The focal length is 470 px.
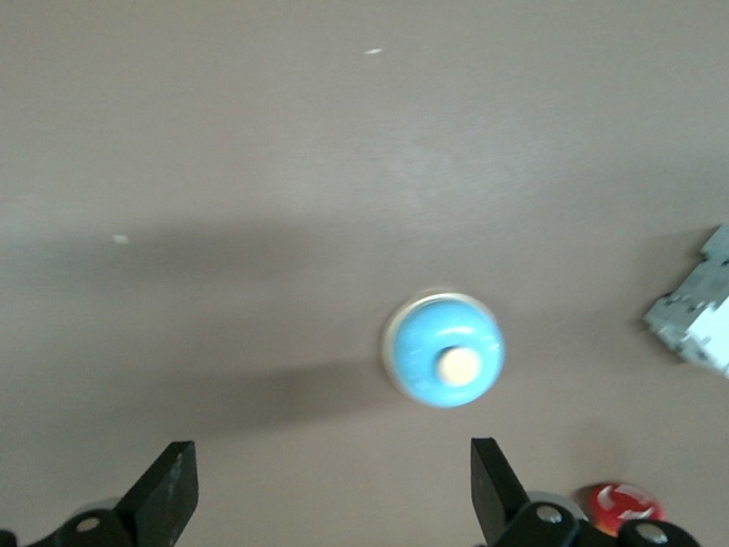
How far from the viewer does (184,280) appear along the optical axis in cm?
25.3

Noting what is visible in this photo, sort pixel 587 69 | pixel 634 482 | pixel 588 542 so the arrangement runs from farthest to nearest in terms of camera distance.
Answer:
pixel 634 482, pixel 587 69, pixel 588 542

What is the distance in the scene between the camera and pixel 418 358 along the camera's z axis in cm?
23.7

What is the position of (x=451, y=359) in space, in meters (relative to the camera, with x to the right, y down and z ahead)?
(0.043, 0.043, 0.230)

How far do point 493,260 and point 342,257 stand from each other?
8.7cm

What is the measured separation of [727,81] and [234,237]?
294 millimetres

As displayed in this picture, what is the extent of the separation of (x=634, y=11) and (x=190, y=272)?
284mm

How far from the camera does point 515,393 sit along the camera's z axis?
28.0 cm

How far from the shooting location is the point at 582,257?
0.273 metres

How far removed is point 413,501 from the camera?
282mm

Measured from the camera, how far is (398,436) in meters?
0.276

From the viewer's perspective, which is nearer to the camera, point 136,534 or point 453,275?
point 136,534

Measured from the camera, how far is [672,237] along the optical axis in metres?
0.276

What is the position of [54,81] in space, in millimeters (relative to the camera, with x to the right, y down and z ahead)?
(-157, -98, 235)

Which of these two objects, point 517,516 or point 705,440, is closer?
point 517,516

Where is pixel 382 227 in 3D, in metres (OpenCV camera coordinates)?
(0.010, -0.026, 0.260)

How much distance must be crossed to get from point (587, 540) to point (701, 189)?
0.835 feet

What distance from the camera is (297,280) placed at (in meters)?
0.259

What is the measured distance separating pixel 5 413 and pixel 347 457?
7.52 inches

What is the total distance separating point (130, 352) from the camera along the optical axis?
0.255m

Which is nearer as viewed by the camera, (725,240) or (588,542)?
(588,542)

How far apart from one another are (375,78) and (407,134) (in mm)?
34

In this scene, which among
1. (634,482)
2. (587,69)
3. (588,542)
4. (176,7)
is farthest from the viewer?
(634,482)
